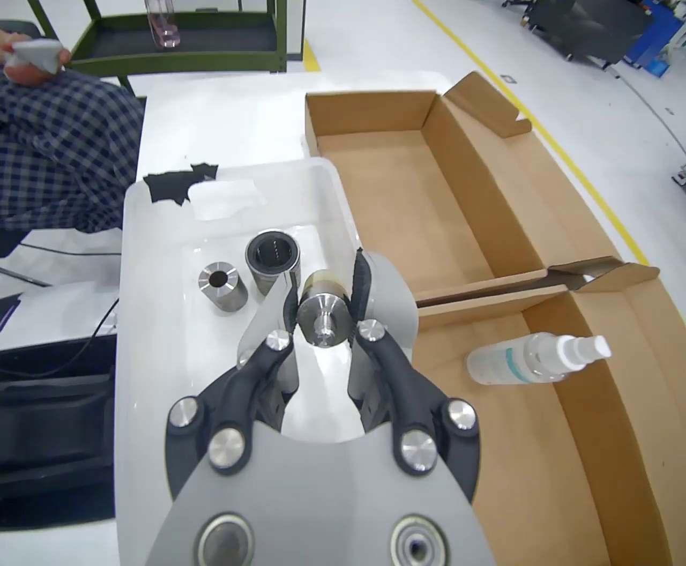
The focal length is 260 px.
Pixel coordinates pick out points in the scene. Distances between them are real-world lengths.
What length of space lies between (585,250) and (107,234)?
3.176 ft

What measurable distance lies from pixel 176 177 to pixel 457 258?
1.100ft

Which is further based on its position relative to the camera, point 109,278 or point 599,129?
point 599,129

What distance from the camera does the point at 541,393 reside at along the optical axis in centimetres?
27.4

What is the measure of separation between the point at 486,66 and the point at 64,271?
295.3cm

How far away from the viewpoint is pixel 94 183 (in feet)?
1.381

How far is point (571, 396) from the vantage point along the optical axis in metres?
0.258

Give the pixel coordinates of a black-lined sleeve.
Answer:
[270, 259]

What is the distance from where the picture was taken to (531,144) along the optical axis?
18.50 inches

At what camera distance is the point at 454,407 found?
69 millimetres

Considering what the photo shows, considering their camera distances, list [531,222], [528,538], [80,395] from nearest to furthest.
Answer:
1. [528,538]
2. [531,222]
3. [80,395]

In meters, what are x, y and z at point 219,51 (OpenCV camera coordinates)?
(-0.361, -0.722, 0.789)

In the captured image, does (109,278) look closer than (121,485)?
No

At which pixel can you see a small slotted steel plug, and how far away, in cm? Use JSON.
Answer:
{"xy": [222, 284], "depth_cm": 26.1}

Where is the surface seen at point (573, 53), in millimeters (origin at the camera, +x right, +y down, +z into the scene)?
(2655, -2414, 2417)

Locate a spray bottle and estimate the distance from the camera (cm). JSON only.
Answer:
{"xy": [531, 357], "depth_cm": 19.5}

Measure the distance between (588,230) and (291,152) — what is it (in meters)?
0.504

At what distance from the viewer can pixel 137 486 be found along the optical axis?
0.479 ft

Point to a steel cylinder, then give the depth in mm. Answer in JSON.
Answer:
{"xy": [321, 315], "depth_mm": 108}

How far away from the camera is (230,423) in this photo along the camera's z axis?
6.2 cm

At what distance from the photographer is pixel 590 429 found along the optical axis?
0.238 m

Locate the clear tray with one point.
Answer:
(154, 301)
